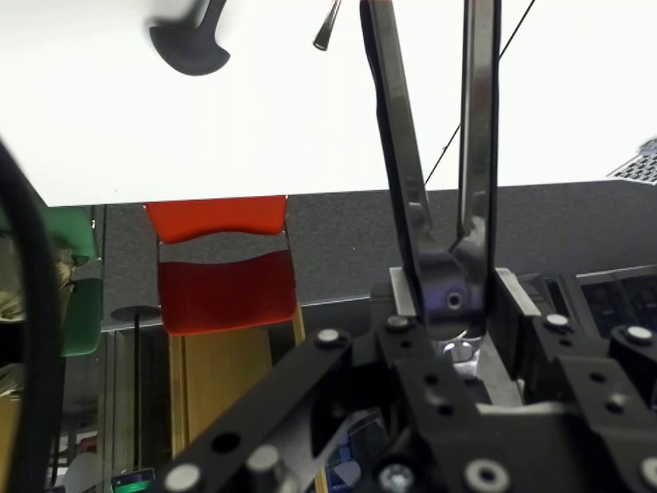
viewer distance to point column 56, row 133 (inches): 29.0
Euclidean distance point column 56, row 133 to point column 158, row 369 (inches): 136.5
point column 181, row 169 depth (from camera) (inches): 33.8
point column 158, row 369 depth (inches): 152.2
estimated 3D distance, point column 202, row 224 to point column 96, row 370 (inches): 123.3
